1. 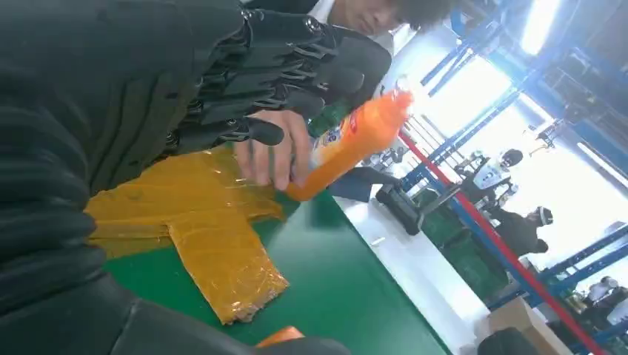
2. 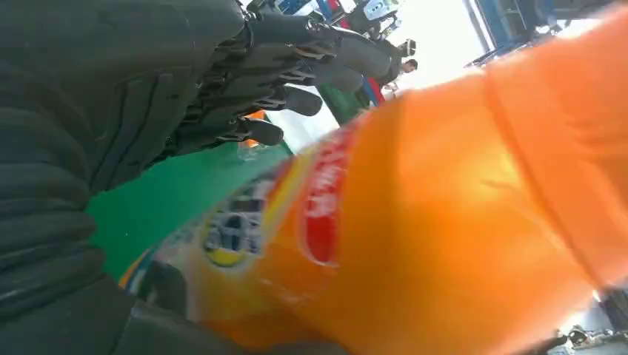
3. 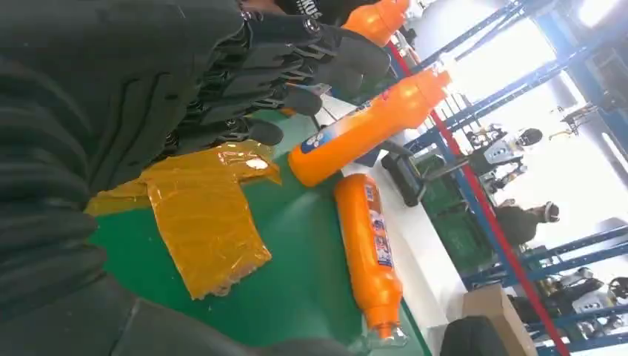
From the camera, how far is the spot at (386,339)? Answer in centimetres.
40.0
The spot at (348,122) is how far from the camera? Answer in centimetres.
44.2
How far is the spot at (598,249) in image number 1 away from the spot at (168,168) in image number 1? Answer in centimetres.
158.3
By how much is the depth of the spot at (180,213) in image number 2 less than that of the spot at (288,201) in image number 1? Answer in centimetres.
15.1
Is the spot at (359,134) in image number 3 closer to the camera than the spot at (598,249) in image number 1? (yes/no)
yes
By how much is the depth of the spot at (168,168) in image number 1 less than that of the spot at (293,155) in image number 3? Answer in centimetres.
9.7
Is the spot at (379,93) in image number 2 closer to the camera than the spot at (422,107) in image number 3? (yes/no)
no
